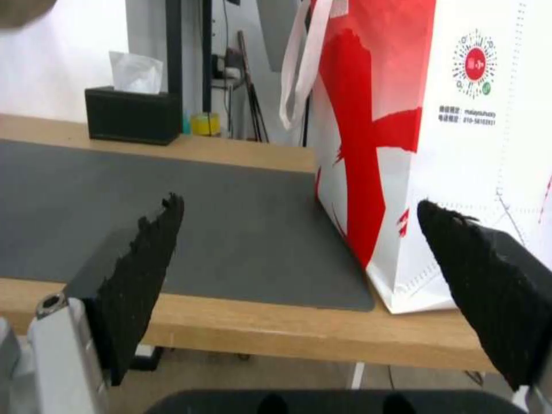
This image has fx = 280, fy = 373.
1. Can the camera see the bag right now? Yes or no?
Yes.
